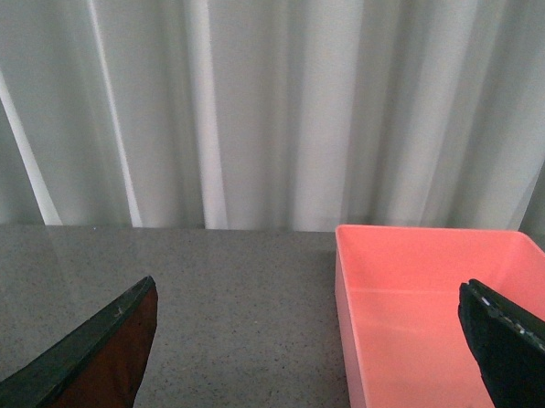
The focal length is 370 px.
If you measured straight from the point at (x=191, y=50) to the point at (x=85, y=373) with a ruler, what would you get? Use a full sentence.
Answer: The point at (x=85, y=373) lies at a distance from the point at (x=191, y=50) of about 0.526 m.
Which is the more distant of the point at (x=544, y=152) and the point at (x=490, y=224)? Use a full sentence.
Answer: Of the point at (x=544, y=152) and the point at (x=490, y=224), the one with the larger depth is the point at (x=490, y=224).
is the camera less than 0.16 m away from the point at (x=85, y=373)
Answer: Yes
Say whether the point at (x=248, y=392) sits closer to the lens than the point at (x=429, y=84) does.
Answer: Yes
What distance is the point at (x=131, y=15) from the camera at? Use a full sentence.
Answer: In camera coordinates, the point at (x=131, y=15) has a depth of 0.492 m.
From the camera's point of view, is the point at (x=191, y=50) more than 0.3 m away?
Answer: Yes
